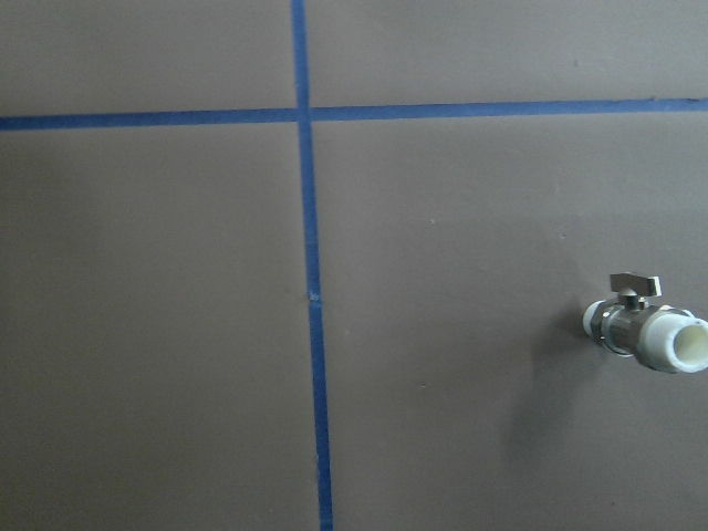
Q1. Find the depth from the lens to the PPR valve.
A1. 13.0 inches.

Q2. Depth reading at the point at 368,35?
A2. 14.5 inches.

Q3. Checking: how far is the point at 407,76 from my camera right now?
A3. 14.6 inches.

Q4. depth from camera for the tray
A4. Not in the image.

